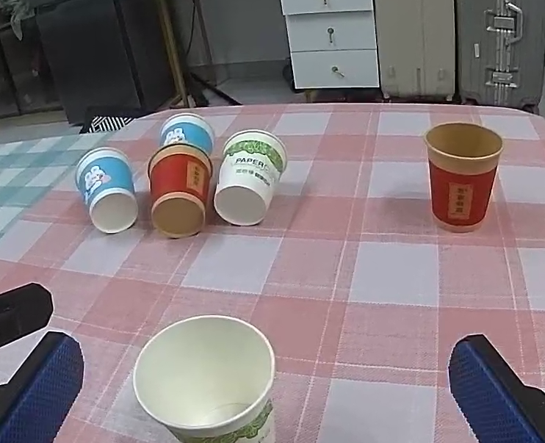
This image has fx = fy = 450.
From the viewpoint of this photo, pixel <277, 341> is 0.34 m away.
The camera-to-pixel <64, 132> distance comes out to 2.12 m.
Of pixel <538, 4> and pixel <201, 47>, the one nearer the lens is pixel <538, 4>.
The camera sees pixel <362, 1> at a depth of 1.51 m.
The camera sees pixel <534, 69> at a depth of 1.42 m.
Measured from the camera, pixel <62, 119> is 2.30 m away.
